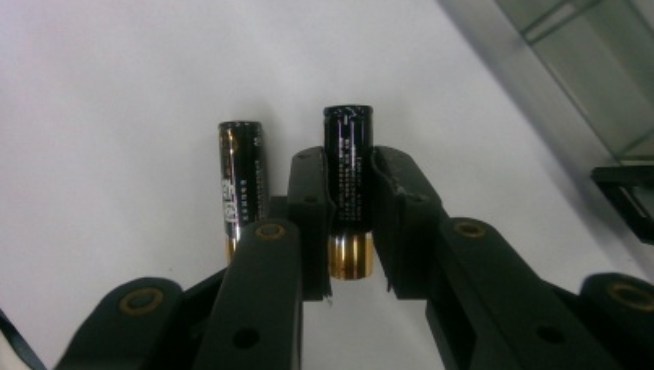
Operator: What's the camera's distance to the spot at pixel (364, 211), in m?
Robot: 0.094
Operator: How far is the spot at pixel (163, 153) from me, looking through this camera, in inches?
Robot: 4.9
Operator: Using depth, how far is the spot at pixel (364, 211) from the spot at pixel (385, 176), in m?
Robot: 0.014
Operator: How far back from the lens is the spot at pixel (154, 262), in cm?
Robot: 13.0
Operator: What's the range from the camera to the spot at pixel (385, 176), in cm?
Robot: 8.5
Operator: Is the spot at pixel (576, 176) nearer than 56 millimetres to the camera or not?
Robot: no
